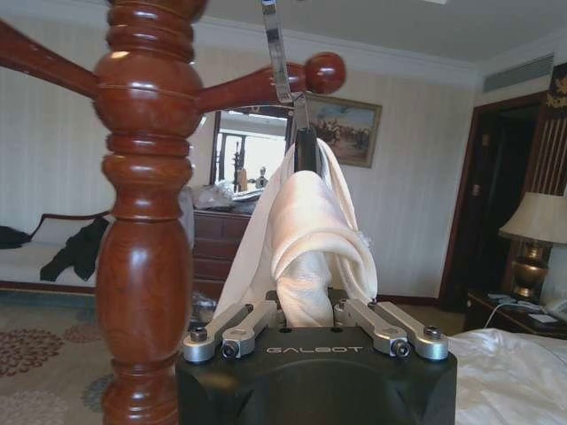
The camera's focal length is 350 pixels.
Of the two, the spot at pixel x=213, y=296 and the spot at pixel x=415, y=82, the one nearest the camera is the spot at pixel x=213, y=296.
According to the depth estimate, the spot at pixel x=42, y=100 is 3.0 m from the camera.
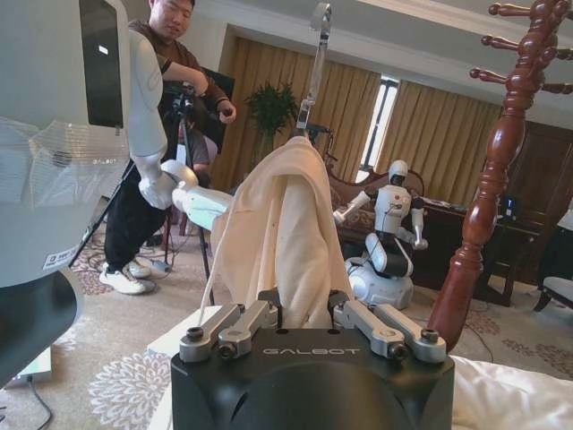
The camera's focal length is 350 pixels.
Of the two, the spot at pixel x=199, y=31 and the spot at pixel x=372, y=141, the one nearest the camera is the spot at pixel x=199, y=31.
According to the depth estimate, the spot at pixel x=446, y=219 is 3.3 m from the camera.
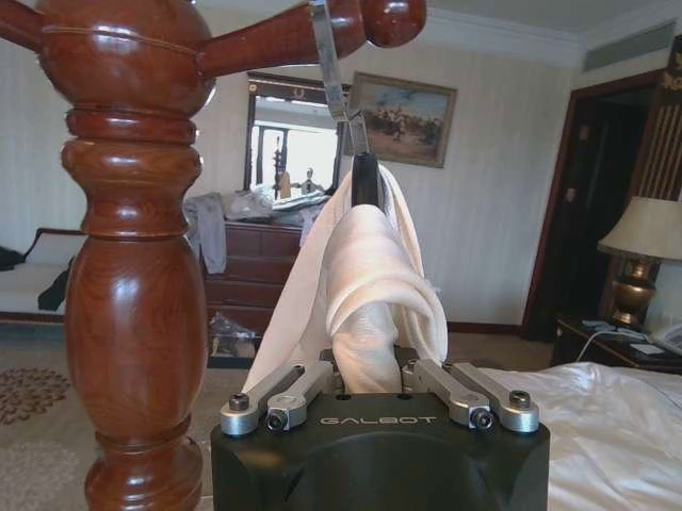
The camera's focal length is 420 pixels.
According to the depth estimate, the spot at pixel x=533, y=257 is 3.7 m from the camera.
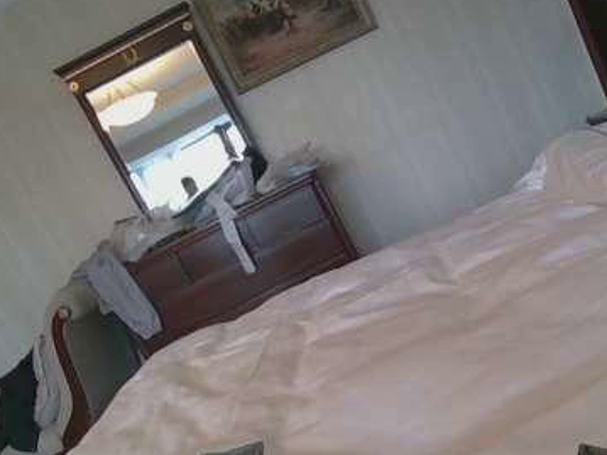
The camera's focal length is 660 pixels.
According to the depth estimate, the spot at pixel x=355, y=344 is 1.0 m from the camera.
